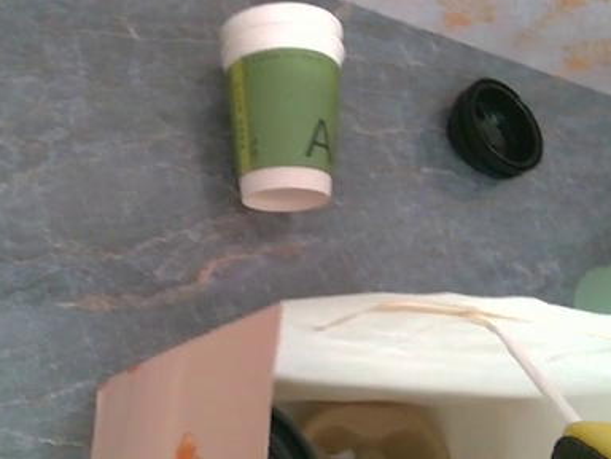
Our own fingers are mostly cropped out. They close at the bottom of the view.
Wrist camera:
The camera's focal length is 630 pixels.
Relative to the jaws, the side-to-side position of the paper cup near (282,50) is 2.5 cm right.
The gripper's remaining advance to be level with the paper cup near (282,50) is 35.5 cm.
